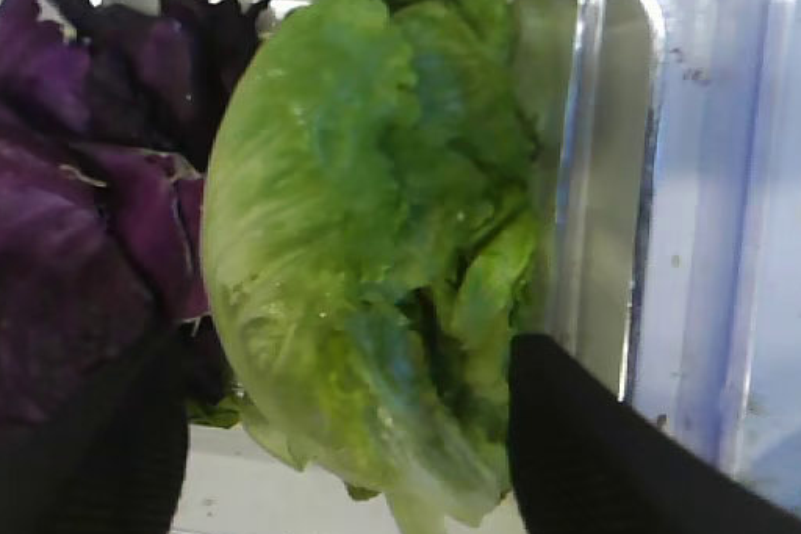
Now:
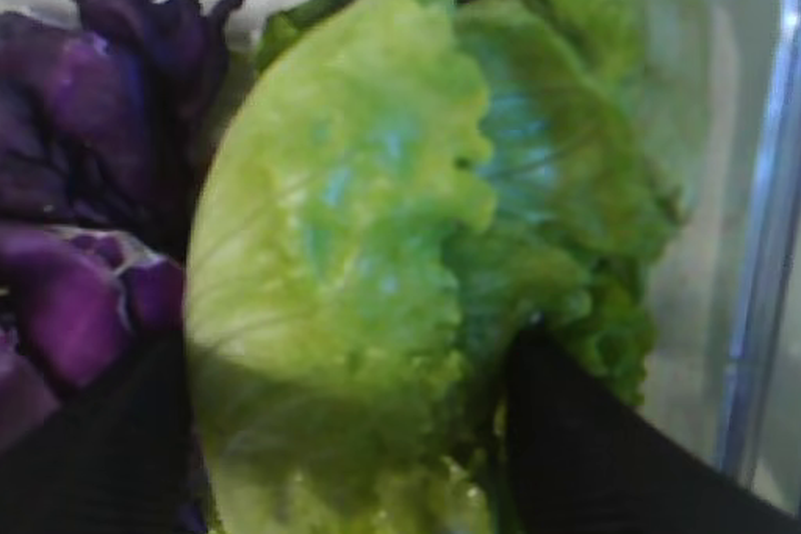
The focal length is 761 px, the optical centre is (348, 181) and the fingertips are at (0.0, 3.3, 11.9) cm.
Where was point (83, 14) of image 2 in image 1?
[164, 8]
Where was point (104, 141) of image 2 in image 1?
[172, 93]
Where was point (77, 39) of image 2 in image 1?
[161, 22]
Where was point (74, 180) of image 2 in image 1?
[151, 118]
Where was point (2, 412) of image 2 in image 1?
[92, 276]
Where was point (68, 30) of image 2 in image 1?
[155, 17]
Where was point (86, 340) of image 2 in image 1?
[150, 228]
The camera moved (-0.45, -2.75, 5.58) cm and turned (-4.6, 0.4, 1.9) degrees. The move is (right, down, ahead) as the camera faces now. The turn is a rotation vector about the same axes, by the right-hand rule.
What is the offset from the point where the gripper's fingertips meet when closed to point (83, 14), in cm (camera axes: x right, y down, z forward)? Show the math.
Same point in image 1: (164, 8)
Lens distortion: small
With the camera's turn undone = (164, 8) rotated by (4.6, -0.4, -1.9) degrees = (148, -51)
Disparity in x = 148 - 83 = 65 px
Pixels from centre = 148 - 348 = -200 px
Depth = (focal length · move right - pixels from centre · move ahead) / disparity = (761 · (-0.45) - (-200) · 5.58) / 65 = (-342.45 - (-1116)) / 65 = 773.55 / 65 = 11.9 cm
Right of the camera = (x - centre x) · depth / focal length = (83 - 348) · 11.9 / 761 = -4.1 cm
Down from the camera = (y - centre y) · depth / focal length = (14 - 181) · 11.9 / 761 = -2.6 cm
Offset = (right, down, depth) - fingertips = (-4.1, -2.6, 11.9) - (0.0, 3.3, 11.9) = (-4.1, -5.9, 0.0) cm
Between the fingers? no
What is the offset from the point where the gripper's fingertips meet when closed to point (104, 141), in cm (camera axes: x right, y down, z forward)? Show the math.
Same point in image 1: (172, 93)
Lens distortion: small
With the camera's turn undone = (172, 93) rotated by (4.6, -0.4, -1.9) degrees = (160, 36)
Disparity in y = 36 - 141 = -105 px
Pixels from centre = 36 - 181 = -145 px
Depth = (focal length · move down - pixels from centre · move ahead) / disparity = (761 · (-2.75) - (-145) · 5.58) / (-105) = (-2092.75 - (-809.1)) / (-105) = -1283.65 / (-105) = 12.2 cm
Right of the camera = (x - centre x) · depth / focal length = (104 - 348) · 12.2 / 761 = -3.9 cm
Down from the camera = (y - centre y) · depth / focal length = (141 - 181) · 12.2 / 761 = -0.6 cm
Offset = (right, down, depth) - fingertips = (-3.9, -0.6, 12.2) - (0.0, 3.3, 11.9) = (-3.9, -3.9, 0.3) cm
Between the fingers? no
